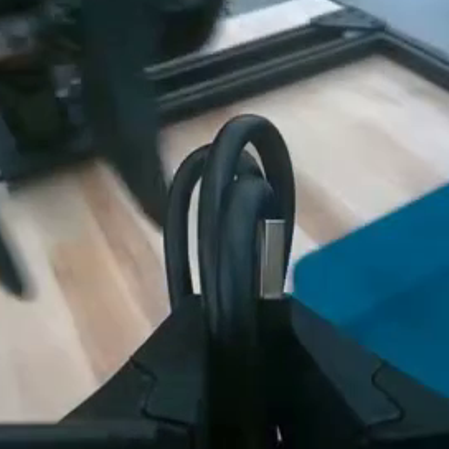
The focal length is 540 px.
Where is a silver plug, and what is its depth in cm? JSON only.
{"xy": [273, 259], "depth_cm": 9.5}
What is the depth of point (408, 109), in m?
0.50
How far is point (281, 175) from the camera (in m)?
0.11
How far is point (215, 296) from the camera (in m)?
0.09
